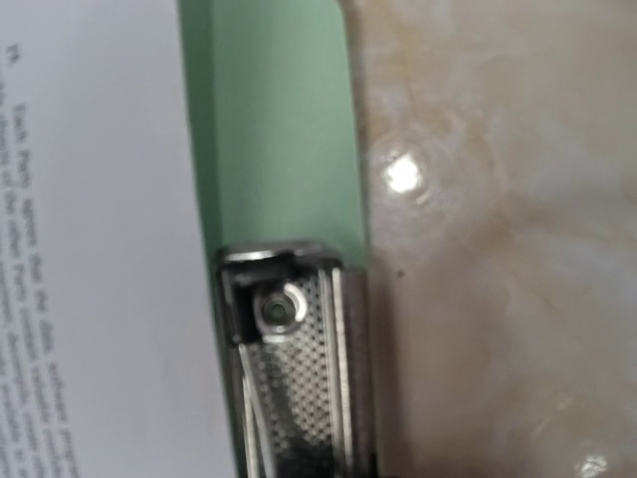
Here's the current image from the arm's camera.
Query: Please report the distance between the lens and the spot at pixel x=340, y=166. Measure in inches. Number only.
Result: 4.1
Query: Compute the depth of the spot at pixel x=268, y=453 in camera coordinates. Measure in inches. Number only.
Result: 3.7
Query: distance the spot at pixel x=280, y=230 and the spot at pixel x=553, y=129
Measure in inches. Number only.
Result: 2.4
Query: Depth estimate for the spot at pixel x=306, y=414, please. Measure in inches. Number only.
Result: 3.7
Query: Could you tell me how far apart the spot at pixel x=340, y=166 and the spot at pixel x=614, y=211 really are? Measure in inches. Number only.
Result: 2.2
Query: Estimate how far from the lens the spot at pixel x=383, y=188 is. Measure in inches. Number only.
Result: 4.1
